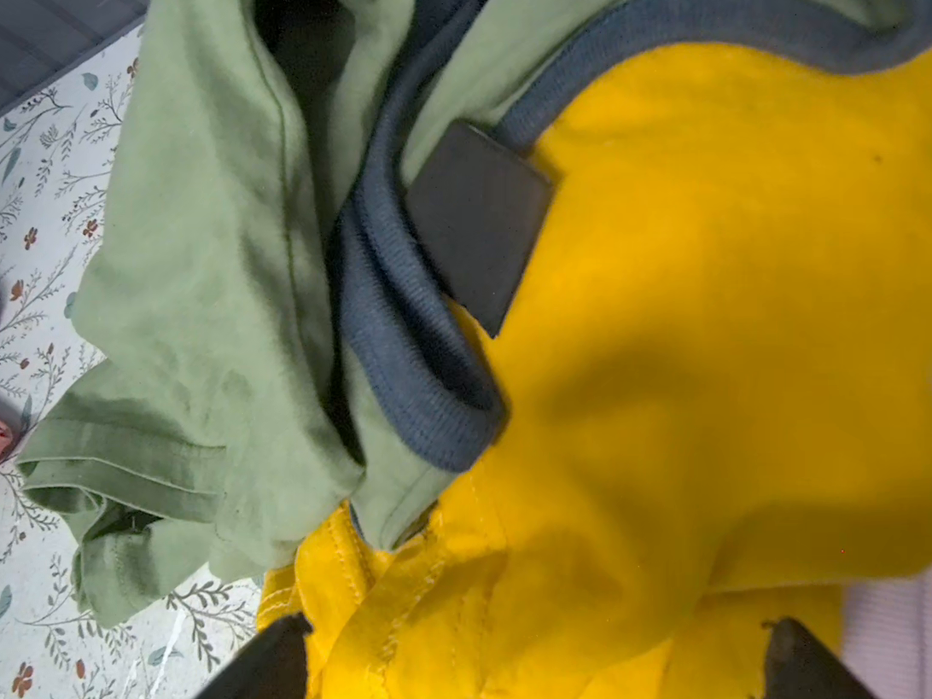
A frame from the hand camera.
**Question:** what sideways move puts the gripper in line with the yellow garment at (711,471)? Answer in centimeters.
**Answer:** 3.5cm right.

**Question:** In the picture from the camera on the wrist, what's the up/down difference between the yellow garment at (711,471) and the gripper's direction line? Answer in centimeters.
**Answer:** 1.4cm up.

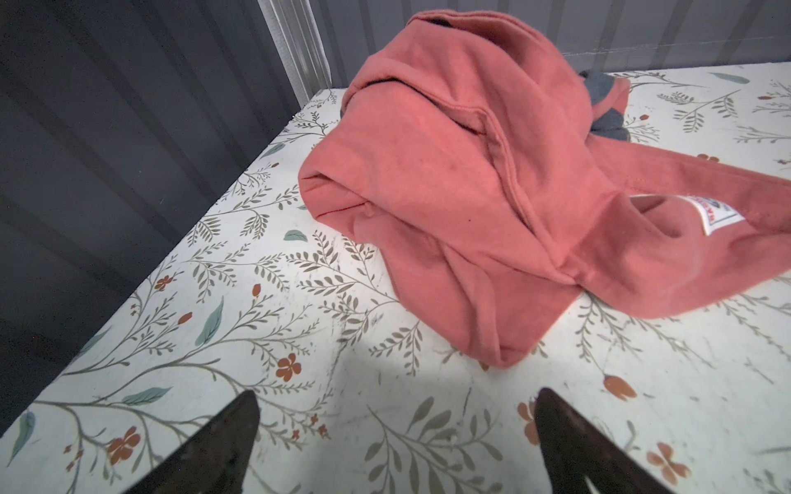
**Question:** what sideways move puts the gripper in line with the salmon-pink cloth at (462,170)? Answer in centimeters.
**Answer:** 3.9cm right.

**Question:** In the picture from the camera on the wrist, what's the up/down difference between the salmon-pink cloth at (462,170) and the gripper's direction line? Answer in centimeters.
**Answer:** 5.4cm up.

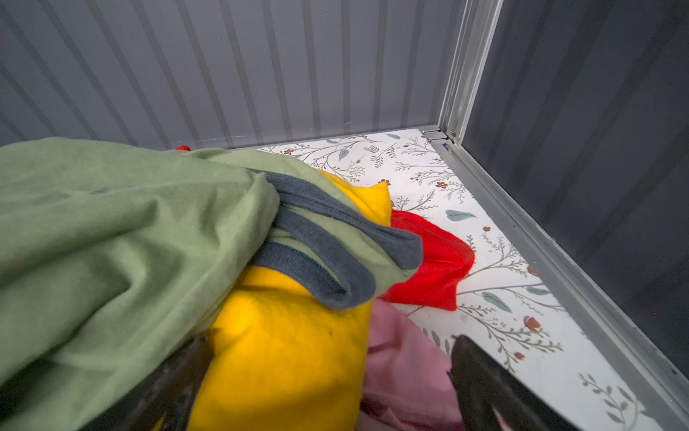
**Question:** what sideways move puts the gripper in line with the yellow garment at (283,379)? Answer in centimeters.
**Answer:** 1.6cm left.

